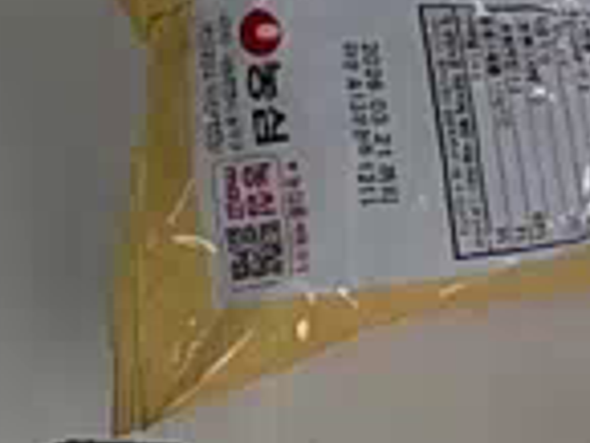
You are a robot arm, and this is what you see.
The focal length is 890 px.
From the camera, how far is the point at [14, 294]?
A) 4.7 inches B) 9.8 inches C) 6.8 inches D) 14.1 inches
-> B)
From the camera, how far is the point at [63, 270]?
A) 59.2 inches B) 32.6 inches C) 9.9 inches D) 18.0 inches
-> C)
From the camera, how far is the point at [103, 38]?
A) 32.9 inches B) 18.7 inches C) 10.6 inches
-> C)
